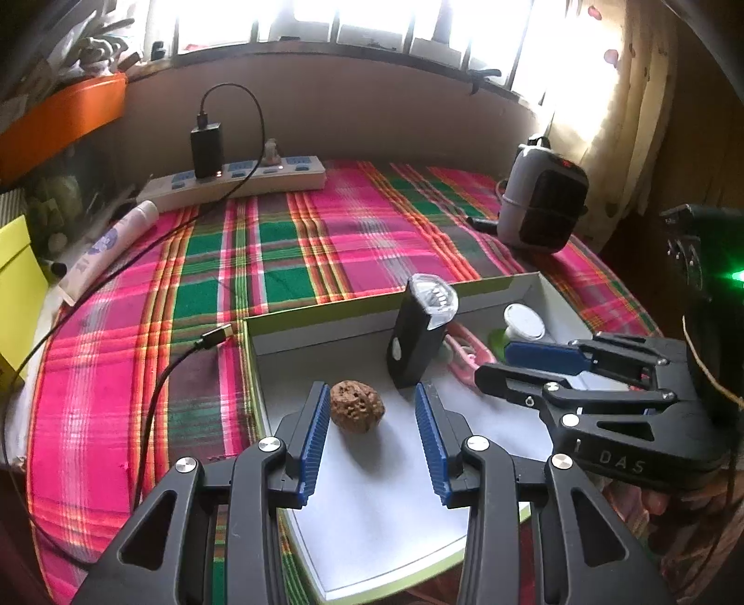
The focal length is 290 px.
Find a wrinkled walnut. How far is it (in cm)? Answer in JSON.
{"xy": [357, 406], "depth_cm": 13.5}
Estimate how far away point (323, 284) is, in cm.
22.3
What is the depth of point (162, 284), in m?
0.196
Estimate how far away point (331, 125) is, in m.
0.426
